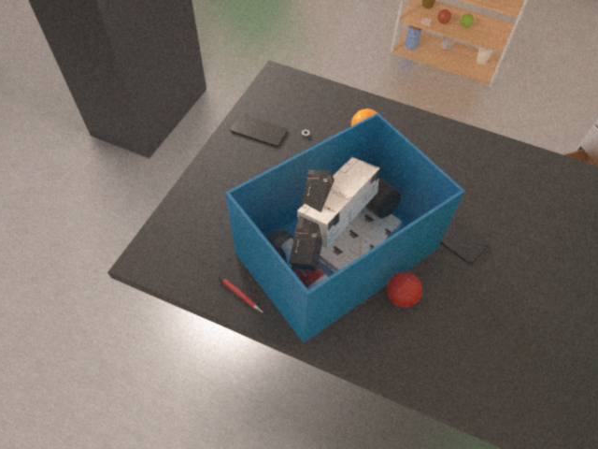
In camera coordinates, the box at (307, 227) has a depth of 37.2 inches.
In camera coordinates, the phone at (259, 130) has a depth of 52.4 inches.
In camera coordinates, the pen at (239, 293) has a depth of 41.9 inches.
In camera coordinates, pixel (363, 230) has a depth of 44.8 inches.
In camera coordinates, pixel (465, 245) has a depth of 45.0 inches.
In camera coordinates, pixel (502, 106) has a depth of 102.5 inches.
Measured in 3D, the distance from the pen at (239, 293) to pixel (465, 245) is 20.6 inches.
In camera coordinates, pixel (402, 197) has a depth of 45.3 inches.
